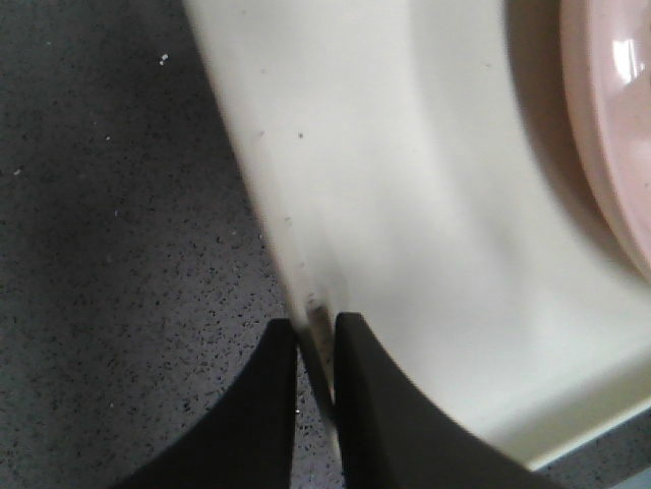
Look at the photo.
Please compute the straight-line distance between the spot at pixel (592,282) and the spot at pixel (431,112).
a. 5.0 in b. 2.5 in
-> b.
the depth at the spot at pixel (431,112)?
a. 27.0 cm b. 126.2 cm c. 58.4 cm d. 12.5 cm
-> d.
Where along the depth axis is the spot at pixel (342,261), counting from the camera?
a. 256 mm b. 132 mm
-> b.
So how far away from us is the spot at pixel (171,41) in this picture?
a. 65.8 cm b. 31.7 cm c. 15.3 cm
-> b.
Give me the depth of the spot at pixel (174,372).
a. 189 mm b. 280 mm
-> b.
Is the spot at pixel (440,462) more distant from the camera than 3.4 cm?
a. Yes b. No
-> a.
